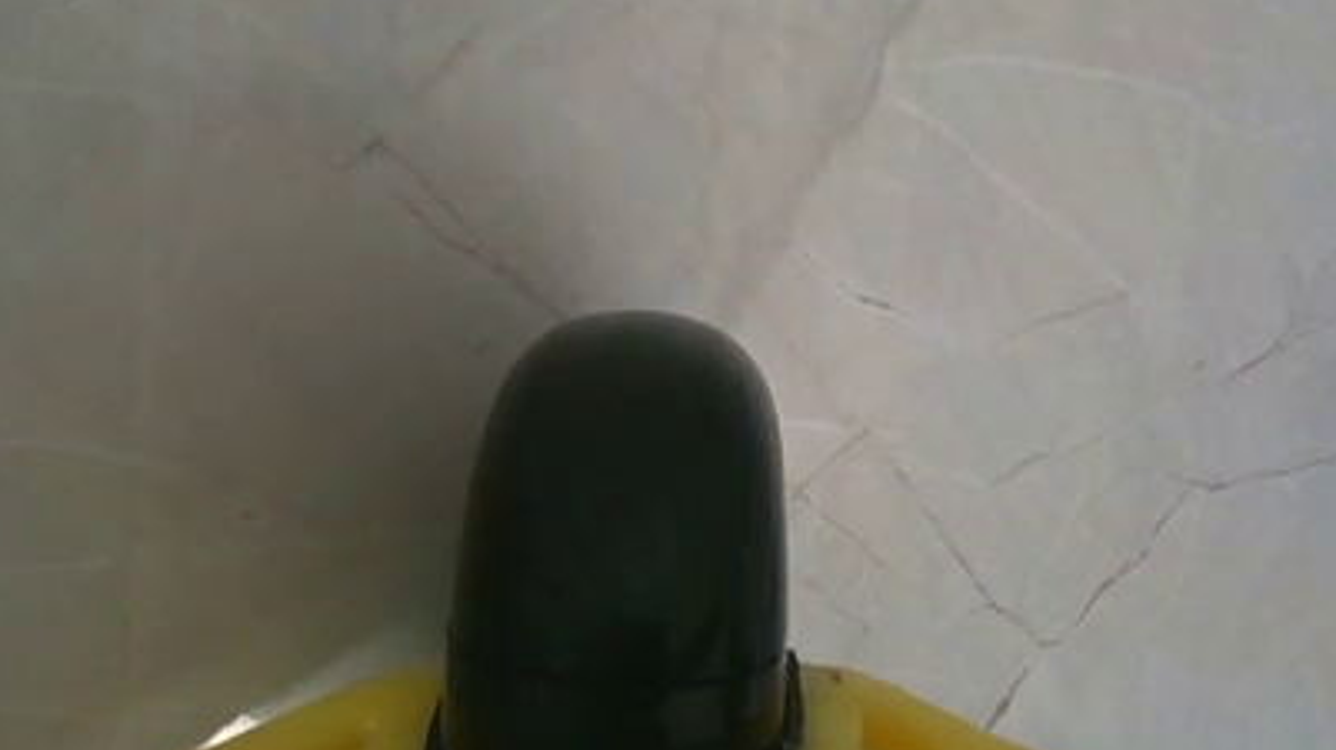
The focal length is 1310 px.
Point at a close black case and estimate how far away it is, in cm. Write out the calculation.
Pixel: (618, 621)
Edge pixels: (448, 656), (795, 698)
Apparent span = √((795 − 448)² + (698 − 656)²) = 350 px
Actual span ≈ 2.0 cm
Depth = focal length × actual span ÷ apparent span = 1310 × 2.0 ÷ 350 = 7.5 cm
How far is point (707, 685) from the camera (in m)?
0.070
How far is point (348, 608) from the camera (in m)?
0.104
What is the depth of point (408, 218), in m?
0.102
